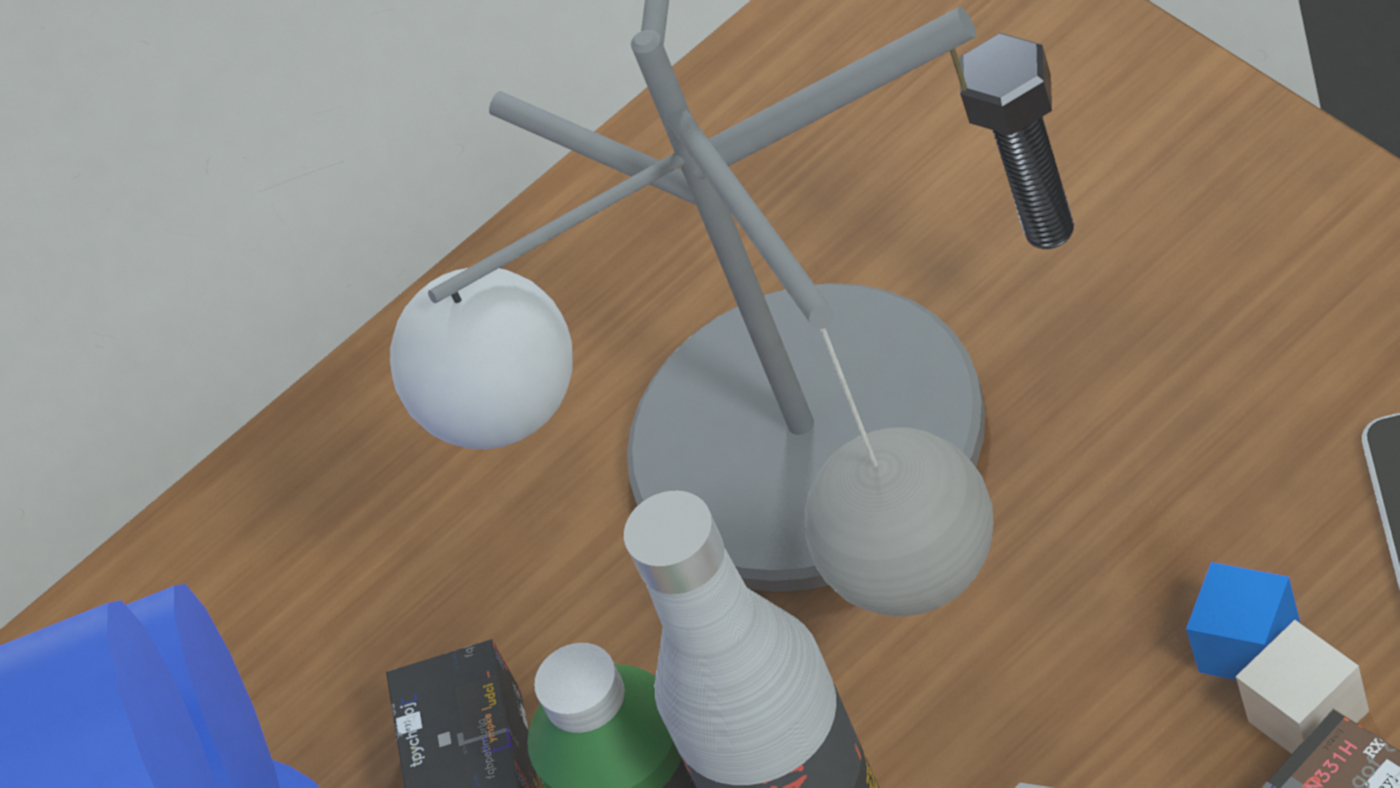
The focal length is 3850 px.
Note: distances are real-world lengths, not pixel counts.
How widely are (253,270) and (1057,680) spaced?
1192 mm

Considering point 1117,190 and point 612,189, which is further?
point 1117,190

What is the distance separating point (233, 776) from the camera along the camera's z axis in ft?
4.451

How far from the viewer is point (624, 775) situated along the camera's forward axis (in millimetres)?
1393

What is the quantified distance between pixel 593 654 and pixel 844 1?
43.3cm

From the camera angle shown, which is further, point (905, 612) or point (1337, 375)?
point (1337, 375)

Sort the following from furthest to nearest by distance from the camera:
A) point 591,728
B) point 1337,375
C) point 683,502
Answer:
1. point 1337,375
2. point 591,728
3. point 683,502

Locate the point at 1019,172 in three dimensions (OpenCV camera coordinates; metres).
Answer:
(0.120, -0.083, 1.450)

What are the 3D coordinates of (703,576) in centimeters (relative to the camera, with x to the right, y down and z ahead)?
(0.1, 6.0, 127.2)

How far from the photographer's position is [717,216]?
4.750 feet

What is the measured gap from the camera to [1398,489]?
147.4cm

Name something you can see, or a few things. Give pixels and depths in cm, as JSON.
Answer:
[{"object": "bottle", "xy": [736, 664], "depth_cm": 130.6}, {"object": "cube", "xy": [1238, 617], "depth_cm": 143.2}]

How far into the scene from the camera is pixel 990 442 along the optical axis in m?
1.547

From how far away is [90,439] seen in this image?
98.97 inches

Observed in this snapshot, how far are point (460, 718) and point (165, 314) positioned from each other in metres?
1.124

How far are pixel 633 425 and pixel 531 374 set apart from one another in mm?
206

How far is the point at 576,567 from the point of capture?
1.564 meters

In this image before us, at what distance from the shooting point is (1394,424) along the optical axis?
149.2cm
